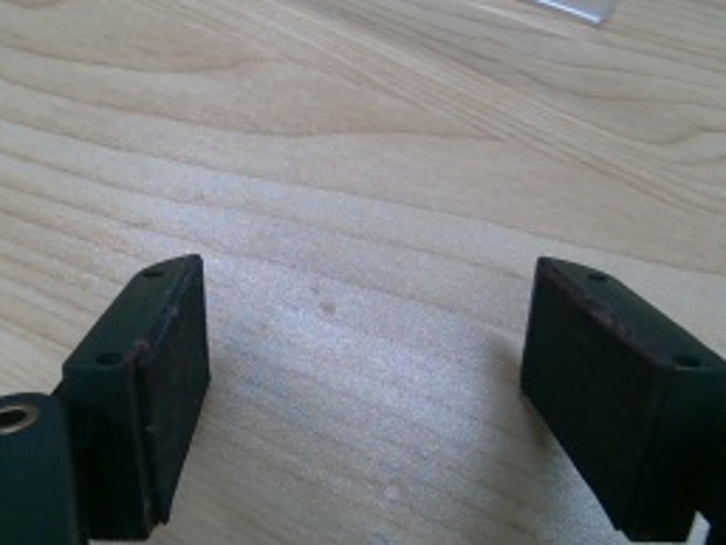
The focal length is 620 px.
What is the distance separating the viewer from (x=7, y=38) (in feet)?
0.503

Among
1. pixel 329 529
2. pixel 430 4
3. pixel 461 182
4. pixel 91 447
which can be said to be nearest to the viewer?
pixel 91 447

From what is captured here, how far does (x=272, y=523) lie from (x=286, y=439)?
0.047 feet

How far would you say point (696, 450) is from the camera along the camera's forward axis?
0.071 m

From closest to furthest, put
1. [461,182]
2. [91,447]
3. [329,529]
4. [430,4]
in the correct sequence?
[91,447], [329,529], [461,182], [430,4]

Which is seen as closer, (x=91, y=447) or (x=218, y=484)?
(x=91, y=447)

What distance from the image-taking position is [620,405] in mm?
75

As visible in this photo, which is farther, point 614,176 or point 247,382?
point 614,176

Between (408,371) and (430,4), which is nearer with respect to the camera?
(408,371)

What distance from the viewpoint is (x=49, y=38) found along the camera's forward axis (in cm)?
15.4

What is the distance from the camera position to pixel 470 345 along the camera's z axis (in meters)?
0.121

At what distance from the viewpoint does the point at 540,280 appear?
0.094 m

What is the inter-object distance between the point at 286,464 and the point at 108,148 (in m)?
0.083

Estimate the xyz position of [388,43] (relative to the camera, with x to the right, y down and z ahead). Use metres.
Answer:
(0.006, -0.059, 0.159)

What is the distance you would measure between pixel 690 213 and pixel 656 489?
0.281ft

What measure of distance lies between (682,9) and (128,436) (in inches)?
6.99

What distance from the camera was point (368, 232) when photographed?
0.132 m

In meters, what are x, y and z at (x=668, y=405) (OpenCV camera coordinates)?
(0.033, 0.014, 0.069)

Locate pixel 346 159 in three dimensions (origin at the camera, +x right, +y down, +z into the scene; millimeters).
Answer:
(-4, -26, 141)

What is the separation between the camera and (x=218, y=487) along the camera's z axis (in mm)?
104

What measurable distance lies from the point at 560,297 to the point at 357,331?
44 millimetres

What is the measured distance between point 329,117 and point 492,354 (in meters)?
0.068

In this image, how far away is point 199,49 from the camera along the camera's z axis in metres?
0.155
